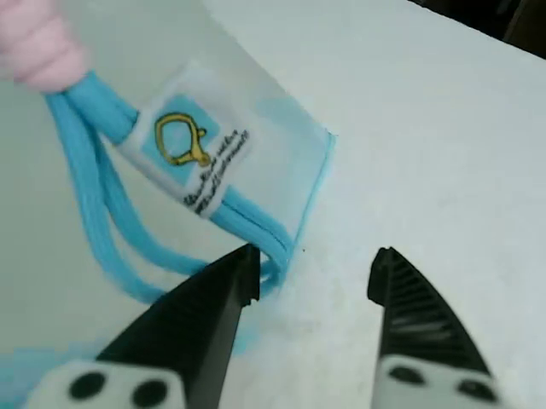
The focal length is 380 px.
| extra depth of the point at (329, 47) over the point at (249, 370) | 0.144 meters. |
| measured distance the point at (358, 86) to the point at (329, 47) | 0.056 meters. |
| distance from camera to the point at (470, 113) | 0.299 meters. |
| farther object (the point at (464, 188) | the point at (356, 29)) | The point at (356, 29). |
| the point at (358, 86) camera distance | 0.318 meters. |
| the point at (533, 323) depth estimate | 0.213 meters. |
